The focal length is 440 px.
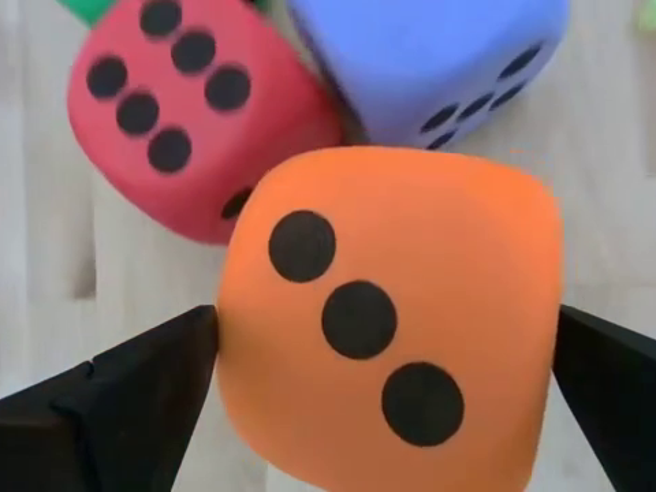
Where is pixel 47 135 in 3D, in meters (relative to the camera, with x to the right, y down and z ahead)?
(-0.167, -0.065, 0.265)

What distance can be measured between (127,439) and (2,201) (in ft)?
0.869

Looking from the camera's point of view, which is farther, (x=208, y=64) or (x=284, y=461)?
(x=208, y=64)

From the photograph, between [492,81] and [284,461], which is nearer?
[284,461]

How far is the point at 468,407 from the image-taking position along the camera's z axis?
89 mm

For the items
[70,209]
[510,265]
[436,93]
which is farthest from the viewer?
[70,209]

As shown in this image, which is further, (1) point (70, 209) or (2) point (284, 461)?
(1) point (70, 209)

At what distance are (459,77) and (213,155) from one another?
0.274 feet

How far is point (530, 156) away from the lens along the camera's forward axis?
0.668 feet

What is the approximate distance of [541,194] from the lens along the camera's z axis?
9.3 cm

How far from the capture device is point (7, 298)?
0.265 metres

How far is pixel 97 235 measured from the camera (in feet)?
0.832

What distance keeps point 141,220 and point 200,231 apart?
96 mm

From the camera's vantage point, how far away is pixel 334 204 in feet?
0.327

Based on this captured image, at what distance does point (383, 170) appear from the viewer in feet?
0.322

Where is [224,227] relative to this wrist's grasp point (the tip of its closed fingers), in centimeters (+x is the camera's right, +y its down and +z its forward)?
(-5.3, -2.6, 6.4)

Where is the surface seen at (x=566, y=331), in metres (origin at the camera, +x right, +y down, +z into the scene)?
(0.052, 0.019, 0.095)

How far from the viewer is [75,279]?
25.5cm

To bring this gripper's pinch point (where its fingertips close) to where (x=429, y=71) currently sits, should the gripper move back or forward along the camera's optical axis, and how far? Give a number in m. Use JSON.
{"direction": "forward", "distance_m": 0.029}

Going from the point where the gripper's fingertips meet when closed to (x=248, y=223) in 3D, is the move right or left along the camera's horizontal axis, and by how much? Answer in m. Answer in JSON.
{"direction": "left", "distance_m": 0.032}

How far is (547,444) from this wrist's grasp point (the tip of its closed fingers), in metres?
0.140

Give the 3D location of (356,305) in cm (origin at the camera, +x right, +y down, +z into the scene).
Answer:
(0.6, 1.3, 9.6)

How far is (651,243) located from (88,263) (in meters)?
0.286

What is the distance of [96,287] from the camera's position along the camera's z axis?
0.826 ft

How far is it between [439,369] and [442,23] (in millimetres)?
105

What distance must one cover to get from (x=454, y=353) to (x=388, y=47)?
0.099m

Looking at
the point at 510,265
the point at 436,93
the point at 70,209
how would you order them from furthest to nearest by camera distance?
the point at 70,209, the point at 436,93, the point at 510,265
